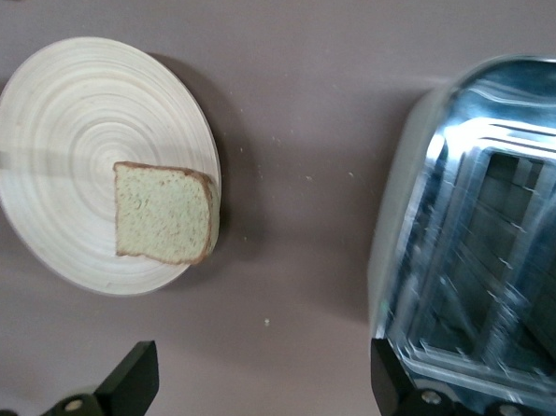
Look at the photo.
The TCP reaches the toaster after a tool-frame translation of 15 cm right, 3 cm up and 8 cm forward.
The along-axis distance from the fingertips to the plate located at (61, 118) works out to 30 cm.
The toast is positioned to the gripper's left.
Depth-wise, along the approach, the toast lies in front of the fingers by 27 cm.
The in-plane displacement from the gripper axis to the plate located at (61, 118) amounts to 27 cm left and 14 cm up.
